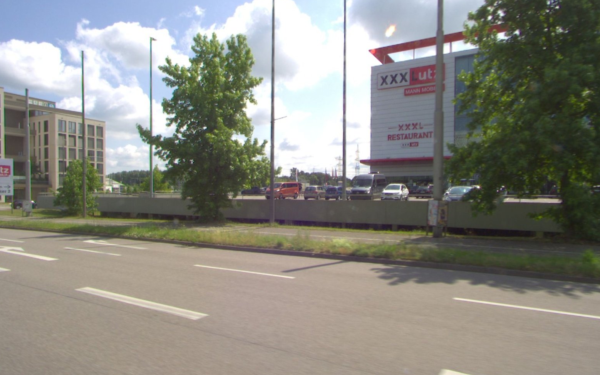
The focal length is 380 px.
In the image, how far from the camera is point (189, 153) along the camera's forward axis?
18.8m

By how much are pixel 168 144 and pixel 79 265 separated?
10.7 metres

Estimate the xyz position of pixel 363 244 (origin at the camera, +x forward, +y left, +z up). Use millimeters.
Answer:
(10701, -1778, -1545)

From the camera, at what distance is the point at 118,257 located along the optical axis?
996cm

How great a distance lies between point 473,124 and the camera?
1476 centimetres

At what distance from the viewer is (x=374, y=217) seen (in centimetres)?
2132

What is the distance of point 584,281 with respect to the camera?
24.1 feet

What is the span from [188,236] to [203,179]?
639 centimetres

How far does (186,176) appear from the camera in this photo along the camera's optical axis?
70.0ft

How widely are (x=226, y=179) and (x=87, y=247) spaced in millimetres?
9248

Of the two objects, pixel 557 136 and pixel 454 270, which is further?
pixel 557 136

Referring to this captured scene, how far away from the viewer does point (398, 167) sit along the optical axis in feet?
242

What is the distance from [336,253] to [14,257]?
8537 millimetres

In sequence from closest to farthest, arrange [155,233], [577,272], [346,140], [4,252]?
[577,272], [4,252], [155,233], [346,140]

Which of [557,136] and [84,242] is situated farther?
[84,242]

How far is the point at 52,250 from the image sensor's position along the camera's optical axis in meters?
11.1

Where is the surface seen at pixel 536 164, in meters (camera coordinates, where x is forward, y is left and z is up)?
(11.48, -7.08, 0.66)

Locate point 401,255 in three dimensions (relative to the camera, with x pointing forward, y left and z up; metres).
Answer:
(9.56, -2.56, -1.66)

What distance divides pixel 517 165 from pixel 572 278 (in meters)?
3.98

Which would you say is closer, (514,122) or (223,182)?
(514,122)

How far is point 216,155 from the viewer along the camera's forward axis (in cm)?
1890

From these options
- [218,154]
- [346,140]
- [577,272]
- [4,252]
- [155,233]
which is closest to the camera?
[577,272]

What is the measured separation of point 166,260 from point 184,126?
12.8 meters
